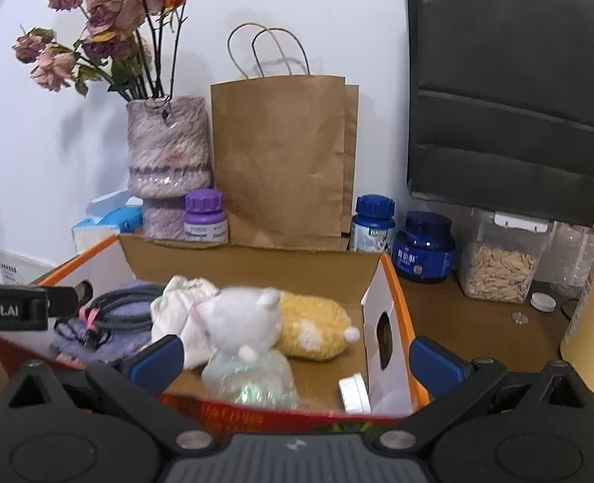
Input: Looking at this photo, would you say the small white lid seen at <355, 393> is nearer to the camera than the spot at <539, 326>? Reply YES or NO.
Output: YES
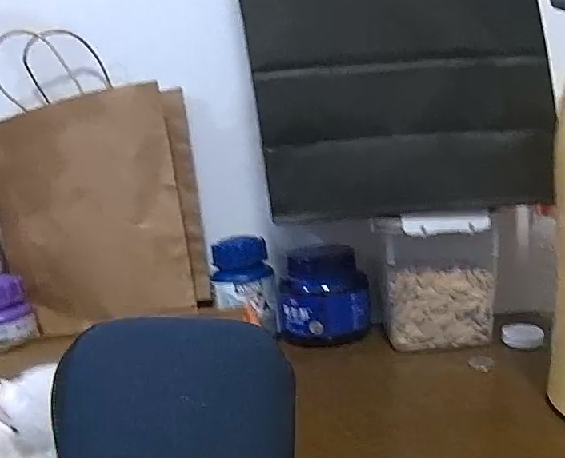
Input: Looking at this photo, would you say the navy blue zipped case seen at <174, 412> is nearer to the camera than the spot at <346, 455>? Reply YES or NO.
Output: YES
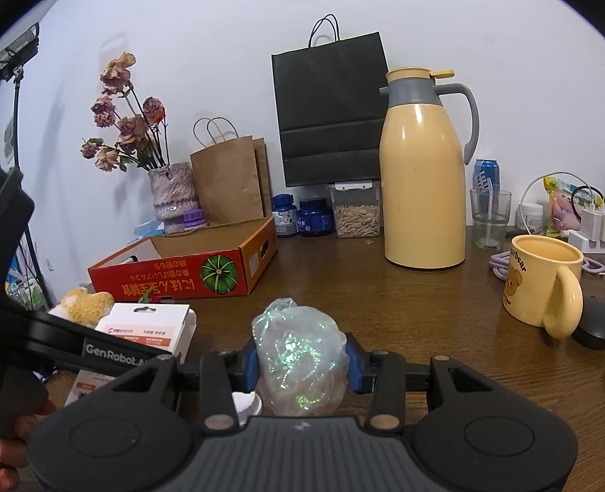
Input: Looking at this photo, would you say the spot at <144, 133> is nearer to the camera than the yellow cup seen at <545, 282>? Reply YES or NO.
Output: NO
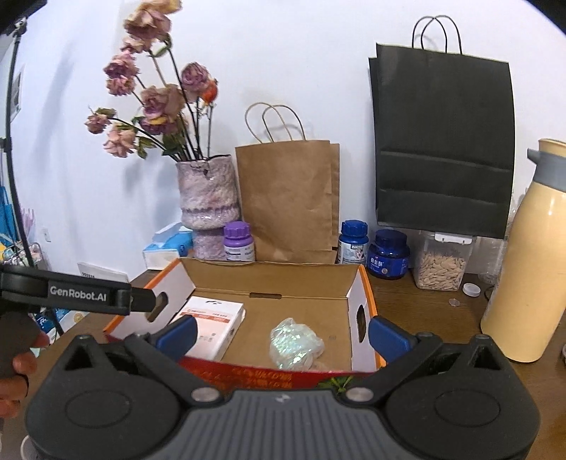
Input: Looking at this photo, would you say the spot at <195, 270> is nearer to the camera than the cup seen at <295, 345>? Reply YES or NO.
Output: NO
